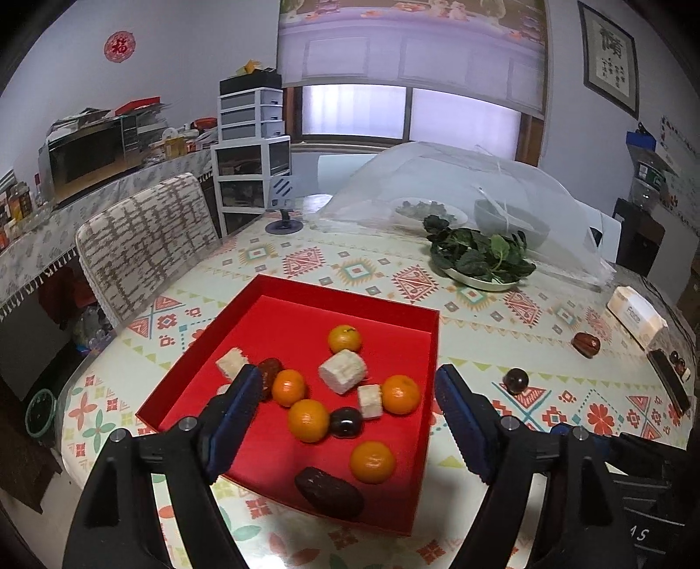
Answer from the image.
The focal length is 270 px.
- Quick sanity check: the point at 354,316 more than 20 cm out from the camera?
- yes
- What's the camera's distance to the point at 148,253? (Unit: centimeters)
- 49.1 cm
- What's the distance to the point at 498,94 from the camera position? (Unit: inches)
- 37.3 in
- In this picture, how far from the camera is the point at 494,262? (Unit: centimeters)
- 39.3 cm
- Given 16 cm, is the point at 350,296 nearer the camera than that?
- no
